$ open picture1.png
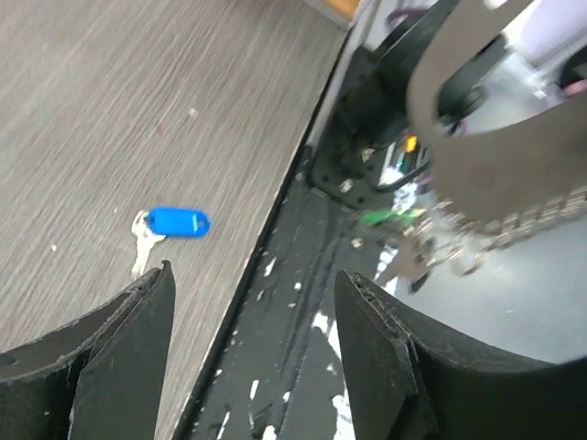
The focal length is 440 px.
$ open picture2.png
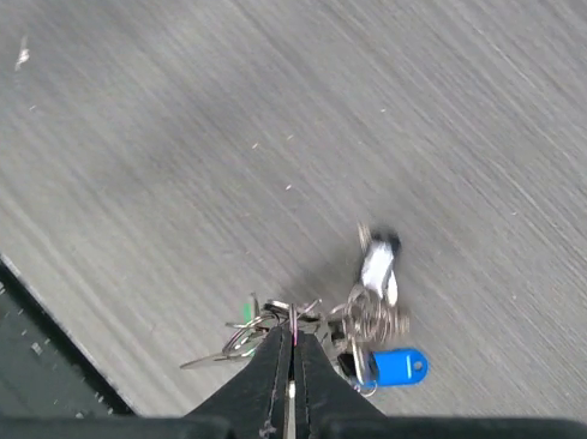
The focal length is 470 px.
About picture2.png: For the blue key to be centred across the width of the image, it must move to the left.
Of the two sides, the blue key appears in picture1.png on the left.
